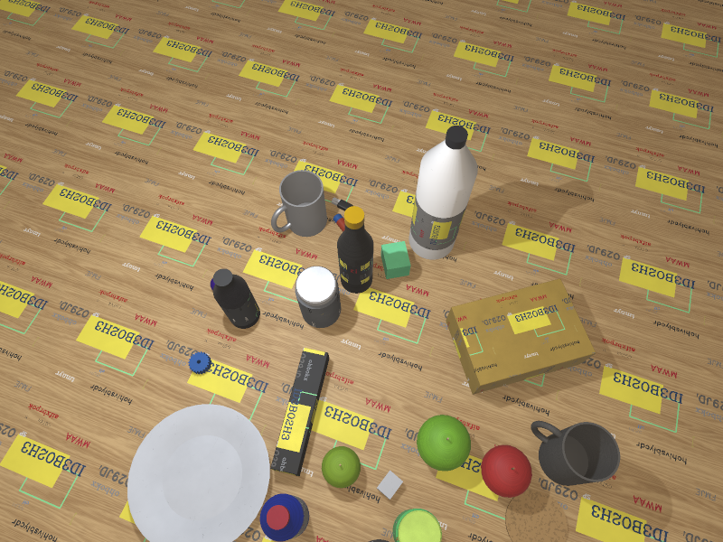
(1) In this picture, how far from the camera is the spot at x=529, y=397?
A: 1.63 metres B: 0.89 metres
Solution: B
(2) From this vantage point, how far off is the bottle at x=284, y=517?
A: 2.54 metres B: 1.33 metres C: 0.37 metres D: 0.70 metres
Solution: D
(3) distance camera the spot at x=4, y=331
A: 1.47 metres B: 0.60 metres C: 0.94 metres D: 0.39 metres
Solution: C
